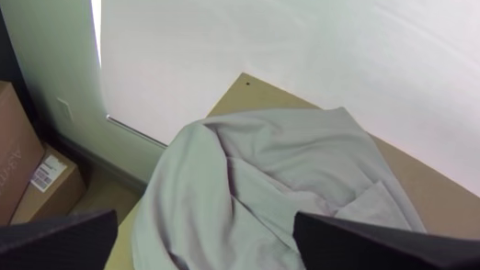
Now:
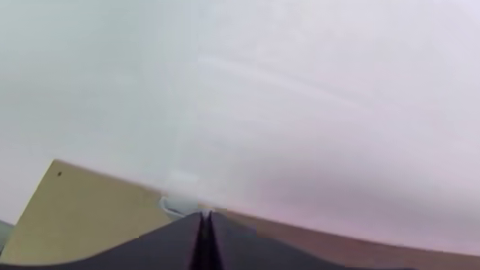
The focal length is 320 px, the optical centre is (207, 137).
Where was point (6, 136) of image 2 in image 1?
[195, 48]
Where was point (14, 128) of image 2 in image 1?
[206, 41]
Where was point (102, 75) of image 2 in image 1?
[307, 3]
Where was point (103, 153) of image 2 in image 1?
[289, 72]
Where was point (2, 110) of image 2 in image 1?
[199, 24]
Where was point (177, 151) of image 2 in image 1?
[355, 78]
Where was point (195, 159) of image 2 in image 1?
[367, 88]
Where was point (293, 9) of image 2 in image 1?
out of view
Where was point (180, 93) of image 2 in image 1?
[368, 28]
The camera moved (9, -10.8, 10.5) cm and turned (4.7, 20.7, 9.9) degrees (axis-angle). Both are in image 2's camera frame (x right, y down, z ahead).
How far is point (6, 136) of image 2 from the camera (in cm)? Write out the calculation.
In image 1: (195, 48)
Lens distortion: too large to triangulate
Estimated depth ≈ 51.2 cm
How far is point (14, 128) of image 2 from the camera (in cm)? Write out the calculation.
In image 1: (206, 41)
Lens distortion: too large to triangulate
Estimated depth ≈ 49.5 cm
